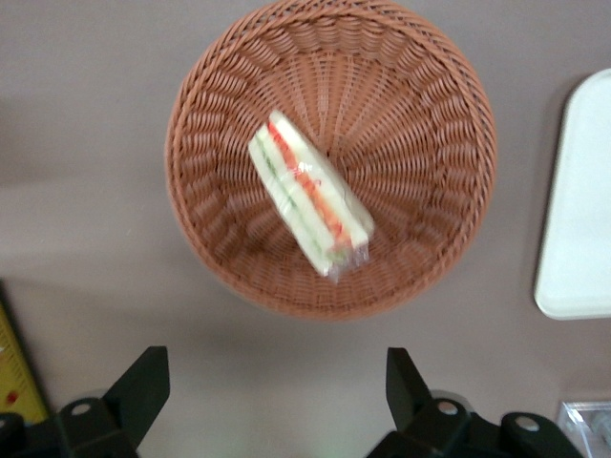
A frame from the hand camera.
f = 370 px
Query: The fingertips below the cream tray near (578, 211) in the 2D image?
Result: yes
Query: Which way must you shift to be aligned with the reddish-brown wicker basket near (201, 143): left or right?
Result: left
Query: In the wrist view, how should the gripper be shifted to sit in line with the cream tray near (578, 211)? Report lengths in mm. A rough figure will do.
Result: right by 299 millimeters, up by 38 millimeters
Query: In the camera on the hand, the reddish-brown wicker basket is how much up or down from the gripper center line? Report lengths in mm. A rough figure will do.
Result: up by 105 millimeters
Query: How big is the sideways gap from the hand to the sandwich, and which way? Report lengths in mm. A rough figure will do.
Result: right by 15 millimeters
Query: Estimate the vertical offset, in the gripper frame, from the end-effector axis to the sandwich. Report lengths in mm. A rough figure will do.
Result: up by 53 millimeters
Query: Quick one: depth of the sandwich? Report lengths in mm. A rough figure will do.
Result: roughly 291 millimeters
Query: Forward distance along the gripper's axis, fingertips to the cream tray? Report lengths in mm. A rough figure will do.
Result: roughly 234 millimeters
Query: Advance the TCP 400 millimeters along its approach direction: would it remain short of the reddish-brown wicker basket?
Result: no
